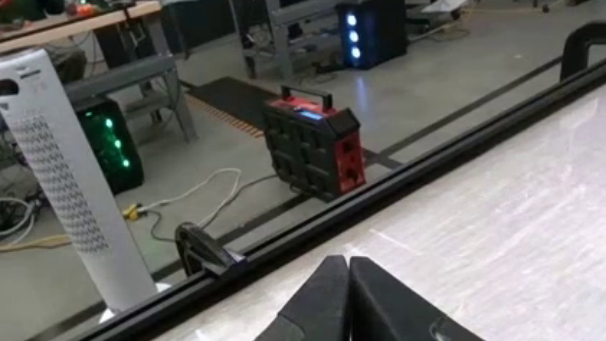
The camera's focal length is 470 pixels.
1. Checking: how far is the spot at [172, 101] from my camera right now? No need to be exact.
About 274cm.
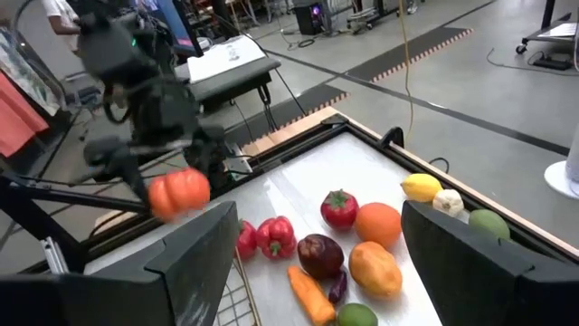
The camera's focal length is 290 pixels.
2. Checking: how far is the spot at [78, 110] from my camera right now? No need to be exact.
About 479cm.
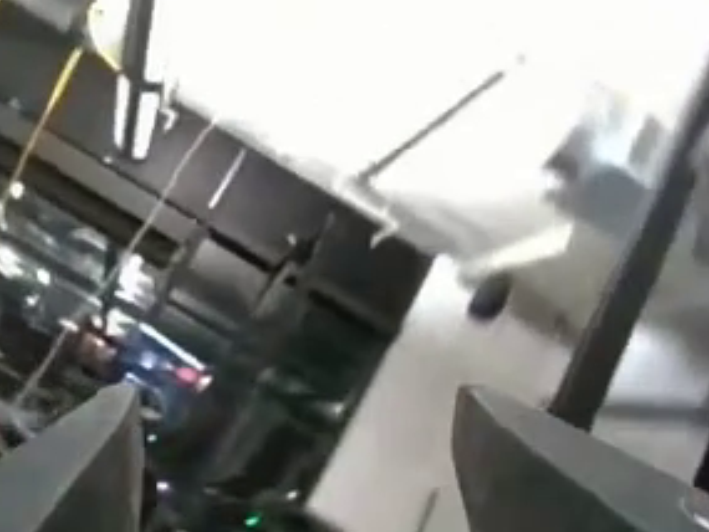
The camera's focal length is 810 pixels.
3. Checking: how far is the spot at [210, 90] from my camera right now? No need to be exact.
About 380cm.
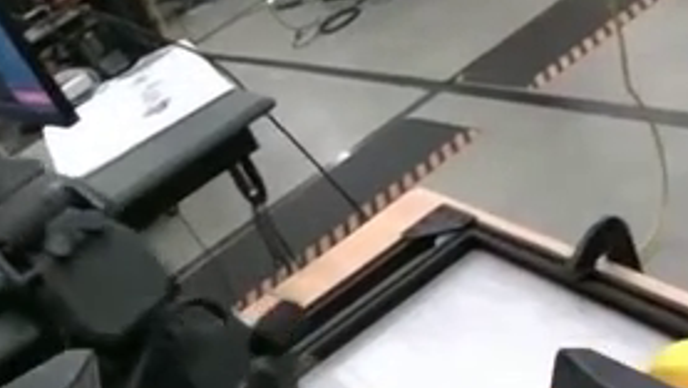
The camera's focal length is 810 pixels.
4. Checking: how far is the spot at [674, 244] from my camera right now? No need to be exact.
About 228cm.
